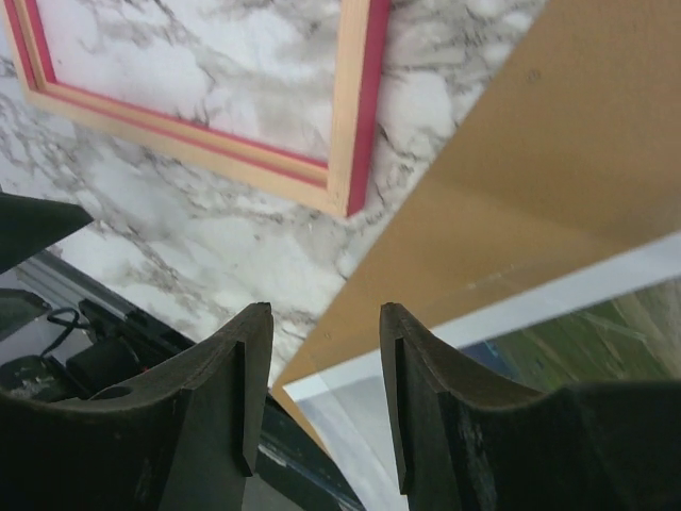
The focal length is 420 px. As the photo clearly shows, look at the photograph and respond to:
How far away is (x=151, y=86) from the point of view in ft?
0.966

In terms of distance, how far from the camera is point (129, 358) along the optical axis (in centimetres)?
47.3

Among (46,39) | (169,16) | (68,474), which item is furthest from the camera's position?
(46,39)

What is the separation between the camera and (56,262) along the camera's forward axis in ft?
1.747

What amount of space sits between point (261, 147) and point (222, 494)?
208mm

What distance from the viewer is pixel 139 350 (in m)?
0.474

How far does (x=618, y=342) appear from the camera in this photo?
185 mm

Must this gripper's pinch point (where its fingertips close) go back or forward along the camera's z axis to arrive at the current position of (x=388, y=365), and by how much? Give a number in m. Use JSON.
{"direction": "back", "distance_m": 0.019}

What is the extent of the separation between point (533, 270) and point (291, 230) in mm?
151

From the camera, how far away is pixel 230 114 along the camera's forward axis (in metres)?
0.265

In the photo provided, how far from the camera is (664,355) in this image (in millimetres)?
177

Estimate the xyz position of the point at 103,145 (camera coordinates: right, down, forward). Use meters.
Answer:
(-0.208, -0.098, 0.359)

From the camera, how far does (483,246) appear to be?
0.203 m

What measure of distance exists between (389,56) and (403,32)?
0.040 ft

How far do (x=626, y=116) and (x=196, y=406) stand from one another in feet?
0.564

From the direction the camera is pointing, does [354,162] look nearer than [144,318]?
Yes

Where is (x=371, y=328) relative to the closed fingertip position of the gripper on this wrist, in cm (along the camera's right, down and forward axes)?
(2.4, 2.5, 11.6)

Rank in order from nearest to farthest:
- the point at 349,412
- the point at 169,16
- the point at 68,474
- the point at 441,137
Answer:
the point at 68,474
the point at 441,137
the point at 169,16
the point at 349,412

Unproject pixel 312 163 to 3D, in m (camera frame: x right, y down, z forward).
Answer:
(-0.018, -0.054, 0.240)

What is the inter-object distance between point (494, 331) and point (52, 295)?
0.615 metres

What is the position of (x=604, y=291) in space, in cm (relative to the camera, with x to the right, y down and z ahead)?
(11.4, 1.5, 18.0)

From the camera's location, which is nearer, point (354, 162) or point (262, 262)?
point (354, 162)

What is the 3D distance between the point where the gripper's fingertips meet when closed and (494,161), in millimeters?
103

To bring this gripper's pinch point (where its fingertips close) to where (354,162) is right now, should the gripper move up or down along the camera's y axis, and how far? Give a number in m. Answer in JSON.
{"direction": "up", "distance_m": 0.068}

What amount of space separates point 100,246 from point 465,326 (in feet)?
1.287

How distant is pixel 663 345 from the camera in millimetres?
175

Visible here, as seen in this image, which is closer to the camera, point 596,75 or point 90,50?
point 596,75
